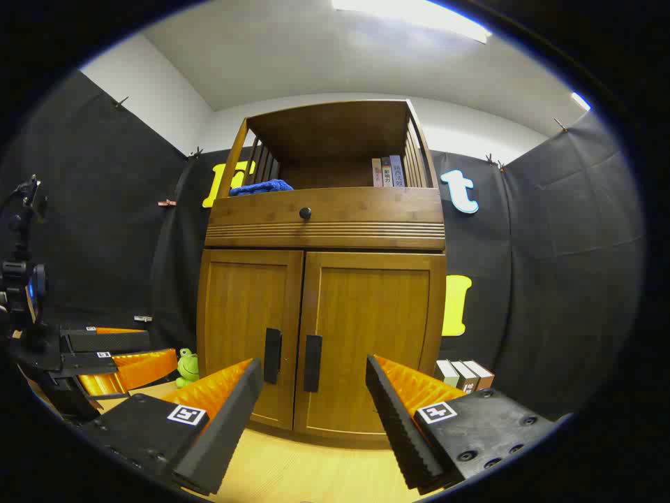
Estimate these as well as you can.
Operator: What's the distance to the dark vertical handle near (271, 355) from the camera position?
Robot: 15.0 inches
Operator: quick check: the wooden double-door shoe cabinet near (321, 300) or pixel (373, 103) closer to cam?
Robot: The wooden double-door shoe cabinet near (321, 300)
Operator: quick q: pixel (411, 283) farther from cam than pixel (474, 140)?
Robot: No
